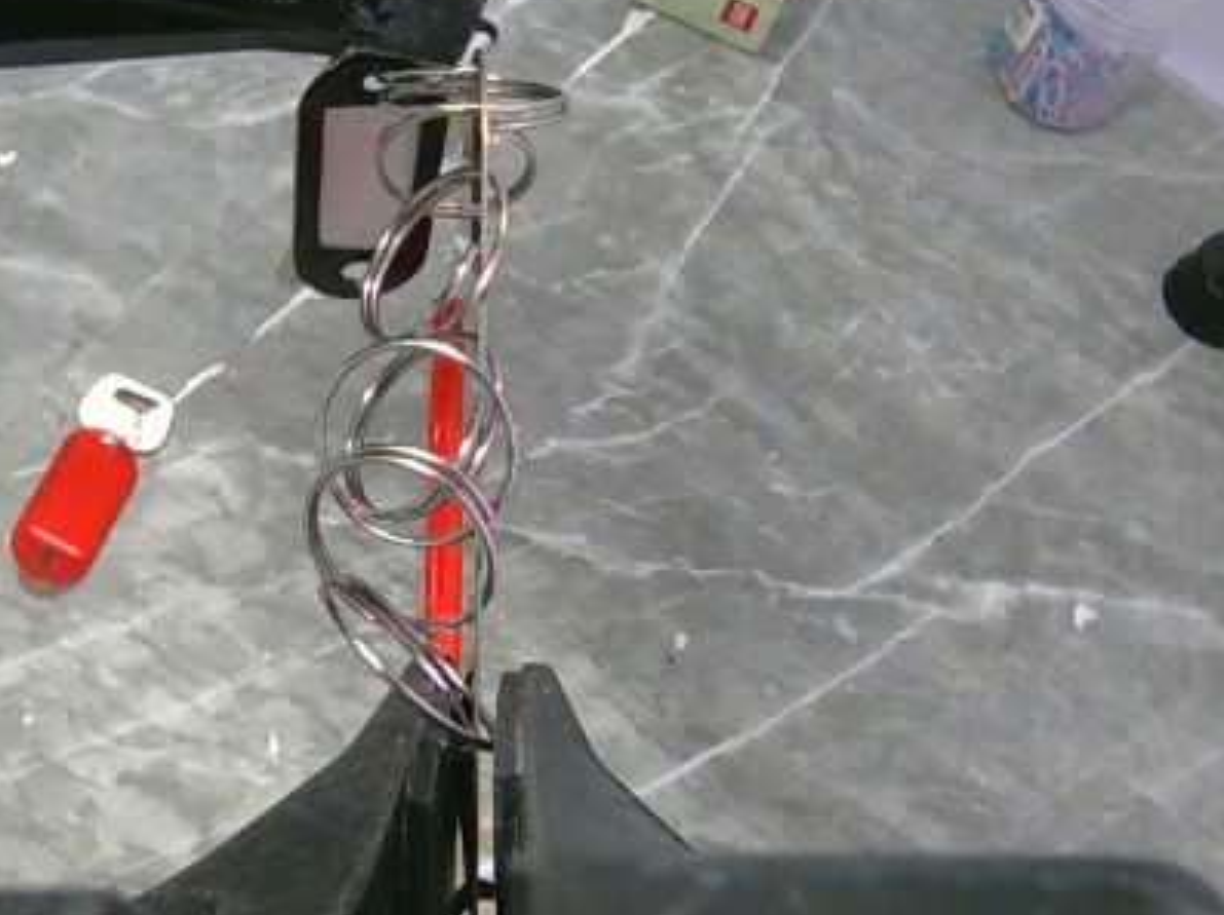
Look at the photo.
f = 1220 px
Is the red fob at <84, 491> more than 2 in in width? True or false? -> false
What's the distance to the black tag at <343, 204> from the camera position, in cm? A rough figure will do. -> 18
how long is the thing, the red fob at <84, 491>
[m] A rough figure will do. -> 0.05
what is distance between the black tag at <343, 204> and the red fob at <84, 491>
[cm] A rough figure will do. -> 18
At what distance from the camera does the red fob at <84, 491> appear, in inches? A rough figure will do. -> 13
